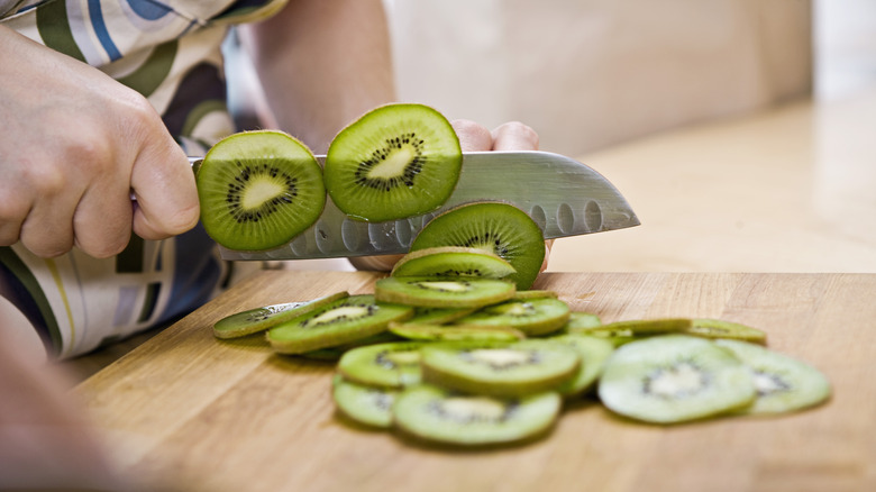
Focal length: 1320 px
- Compare the knife @ 478,181 with the kiwi slice @ 473,416: which one is closer to the camera?
- The kiwi slice is nearer.
- Need the kiwi slice @ 473,416's length.
- About 0.050 m.
- What's the spatial distance between the knife @ 478,181 and the kiwi slice @ 473,416?
- Estimated: 0.146 m.
